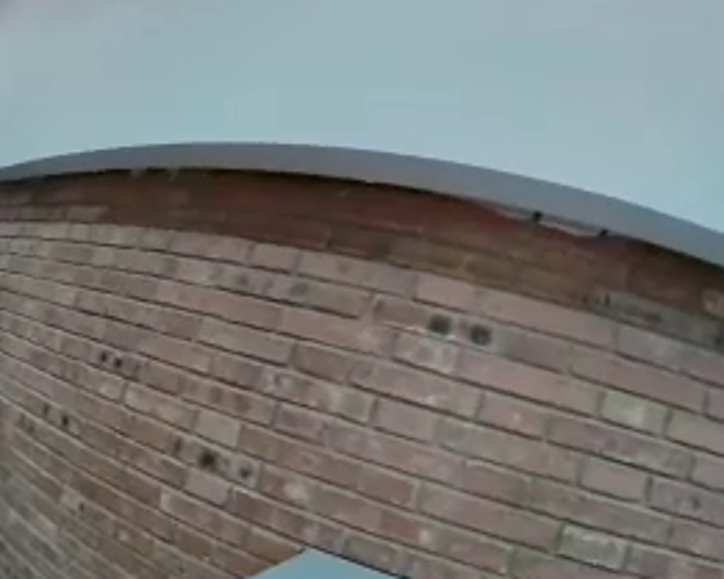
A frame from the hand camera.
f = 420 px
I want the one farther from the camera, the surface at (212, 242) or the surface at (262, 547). the surface at (212, 242)
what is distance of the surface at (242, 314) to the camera about 86.8 centimetres
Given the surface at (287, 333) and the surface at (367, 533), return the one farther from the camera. the surface at (287, 333)
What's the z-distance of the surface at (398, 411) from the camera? about 67.8 centimetres
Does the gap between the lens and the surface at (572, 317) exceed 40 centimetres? yes
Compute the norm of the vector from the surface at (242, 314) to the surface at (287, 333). about 11.5 centimetres
